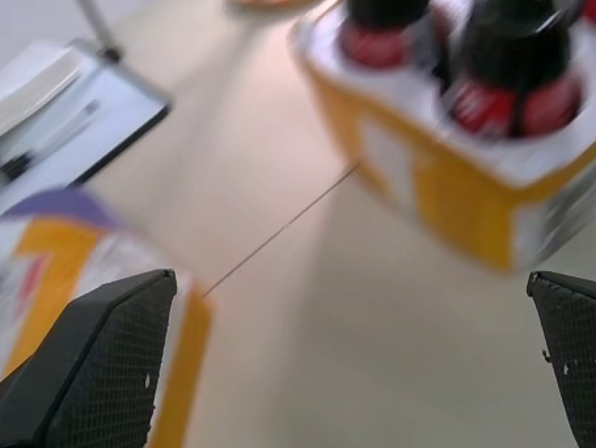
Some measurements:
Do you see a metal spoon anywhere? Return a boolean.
false

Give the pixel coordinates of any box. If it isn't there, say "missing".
(4, 312)

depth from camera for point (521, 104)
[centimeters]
21.4 centimetres

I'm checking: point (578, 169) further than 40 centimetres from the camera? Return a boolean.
false

